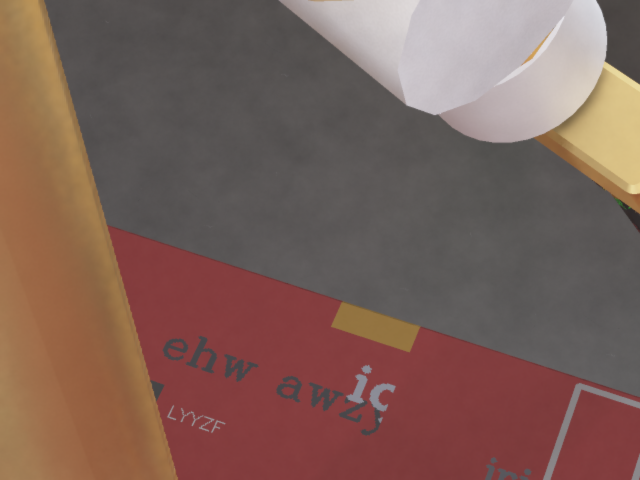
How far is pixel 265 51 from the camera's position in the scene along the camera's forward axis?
2090 millimetres

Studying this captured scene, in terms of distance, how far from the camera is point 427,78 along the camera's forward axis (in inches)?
20.09

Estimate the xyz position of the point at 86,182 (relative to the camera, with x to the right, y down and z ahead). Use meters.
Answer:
(-0.054, -0.013, 0.416)

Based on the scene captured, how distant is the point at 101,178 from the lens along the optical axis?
1.987 meters

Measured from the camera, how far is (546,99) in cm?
60.2

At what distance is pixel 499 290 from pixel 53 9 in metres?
0.644

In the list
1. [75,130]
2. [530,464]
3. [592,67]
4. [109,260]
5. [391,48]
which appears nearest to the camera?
[75,130]

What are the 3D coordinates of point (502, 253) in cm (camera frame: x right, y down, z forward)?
(19.7, 1.5, 193.1)

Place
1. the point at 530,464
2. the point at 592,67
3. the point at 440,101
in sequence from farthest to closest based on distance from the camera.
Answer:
the point at 530,464 > the point at 592,67 > the point at 440,101

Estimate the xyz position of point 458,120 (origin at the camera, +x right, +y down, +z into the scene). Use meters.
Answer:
(0.048, -0.041, 0.615)

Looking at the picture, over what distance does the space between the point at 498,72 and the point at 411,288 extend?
4.487ft

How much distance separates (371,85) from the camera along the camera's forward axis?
2062 mm

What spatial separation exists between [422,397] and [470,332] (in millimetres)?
976

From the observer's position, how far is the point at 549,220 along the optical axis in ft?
6.416

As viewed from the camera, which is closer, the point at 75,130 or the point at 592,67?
the point at 75,130

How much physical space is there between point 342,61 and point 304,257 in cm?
27.8

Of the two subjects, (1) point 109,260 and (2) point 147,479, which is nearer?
(1) point 109,260

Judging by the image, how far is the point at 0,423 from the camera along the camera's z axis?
1.484 feet

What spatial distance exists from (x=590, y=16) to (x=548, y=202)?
137.6 centimetres

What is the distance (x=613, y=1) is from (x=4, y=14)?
5.143 feet

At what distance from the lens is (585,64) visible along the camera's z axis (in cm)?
60.6

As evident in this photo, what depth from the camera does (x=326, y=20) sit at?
51.1 centimetres
